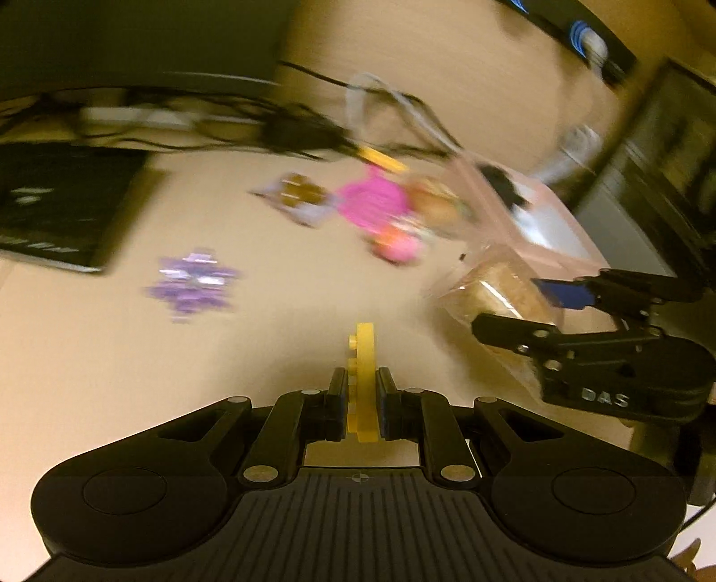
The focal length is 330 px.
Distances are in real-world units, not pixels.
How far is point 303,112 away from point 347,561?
482mm

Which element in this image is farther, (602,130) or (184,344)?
(602,130)

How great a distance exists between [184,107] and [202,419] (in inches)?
16.85

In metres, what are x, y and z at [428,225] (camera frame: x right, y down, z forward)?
(0.076, -0.074, 0.355)

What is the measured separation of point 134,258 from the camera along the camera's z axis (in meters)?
0.22

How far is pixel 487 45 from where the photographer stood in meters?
0.36

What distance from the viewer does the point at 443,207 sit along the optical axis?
351 mm

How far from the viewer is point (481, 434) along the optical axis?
8.2 cm

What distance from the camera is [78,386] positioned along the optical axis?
148 millimetres

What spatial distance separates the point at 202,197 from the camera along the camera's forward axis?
0.29 m

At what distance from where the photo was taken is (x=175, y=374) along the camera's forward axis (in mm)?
182

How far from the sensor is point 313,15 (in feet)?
1.04

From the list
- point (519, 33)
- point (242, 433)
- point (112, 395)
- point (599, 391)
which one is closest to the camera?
point (242, 433)

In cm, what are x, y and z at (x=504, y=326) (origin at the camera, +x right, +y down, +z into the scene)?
(7.6, 1.7, 16.2)

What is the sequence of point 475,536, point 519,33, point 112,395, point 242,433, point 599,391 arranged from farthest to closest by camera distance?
point 519,33 → point 112,395 → point 599,391 → point 242,433 → point 475,536

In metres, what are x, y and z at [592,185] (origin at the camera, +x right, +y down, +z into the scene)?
(0.414, -0.191, 0.463)

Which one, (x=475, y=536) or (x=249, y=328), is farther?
(x=249, y=328)

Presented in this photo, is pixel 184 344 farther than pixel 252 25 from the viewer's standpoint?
No

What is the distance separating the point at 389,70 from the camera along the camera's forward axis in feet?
1.28

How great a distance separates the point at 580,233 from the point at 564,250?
40 millimetres

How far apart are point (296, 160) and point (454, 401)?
32.1 cm

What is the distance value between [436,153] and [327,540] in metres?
0.55

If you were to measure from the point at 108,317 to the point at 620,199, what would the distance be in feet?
2.39
